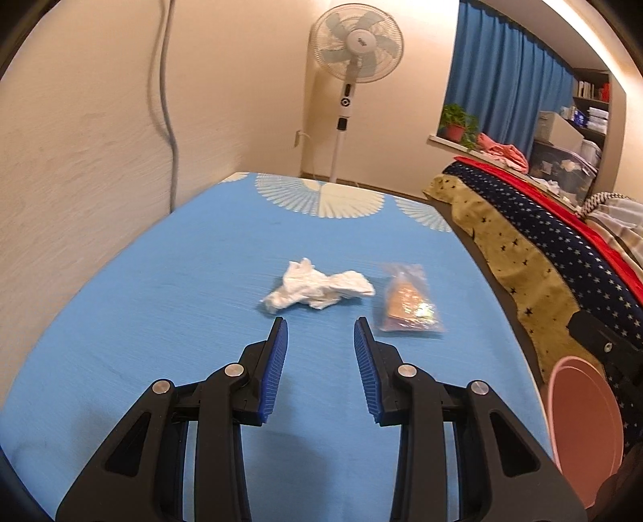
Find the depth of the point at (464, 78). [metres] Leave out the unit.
1.421
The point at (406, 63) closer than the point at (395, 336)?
No
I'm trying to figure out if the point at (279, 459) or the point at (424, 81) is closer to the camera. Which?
point at (279, 459)
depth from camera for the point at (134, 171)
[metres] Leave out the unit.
0.210
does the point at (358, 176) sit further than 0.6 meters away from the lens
Yes
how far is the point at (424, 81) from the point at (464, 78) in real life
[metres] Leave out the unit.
0.888
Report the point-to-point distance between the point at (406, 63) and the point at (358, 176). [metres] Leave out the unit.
0.795
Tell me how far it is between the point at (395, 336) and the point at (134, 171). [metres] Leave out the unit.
0.331
